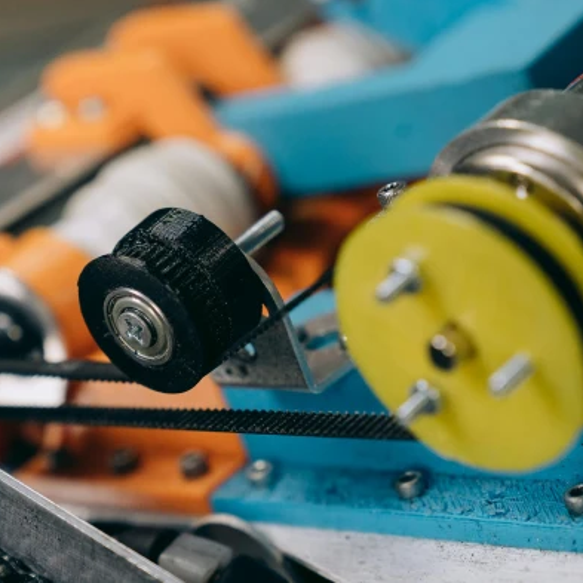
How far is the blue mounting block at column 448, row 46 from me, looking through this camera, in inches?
From the lens, the blue mounting block at column 448, row 46 is about 18.9in away.
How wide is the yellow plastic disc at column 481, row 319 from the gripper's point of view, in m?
To grasp the yellow plastic disc at column 481, row 319, the gripper must open about 0.048m.
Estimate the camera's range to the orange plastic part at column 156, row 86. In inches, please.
The orange plastic part at column 156, row 86 sits 21.5in from the camera.
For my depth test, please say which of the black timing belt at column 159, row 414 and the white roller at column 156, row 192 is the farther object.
Of the black timing belt at column 159, row 414 and the white roller at column 156, row 192, the one sitting further away is the white roller.
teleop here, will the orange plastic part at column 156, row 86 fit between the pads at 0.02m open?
No.
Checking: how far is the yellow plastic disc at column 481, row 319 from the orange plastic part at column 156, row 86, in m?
The 3D distance between the yellow plastic disc at column 481, row 319 and the orange plastic part at column 156, row 86 comes to 0.248m.
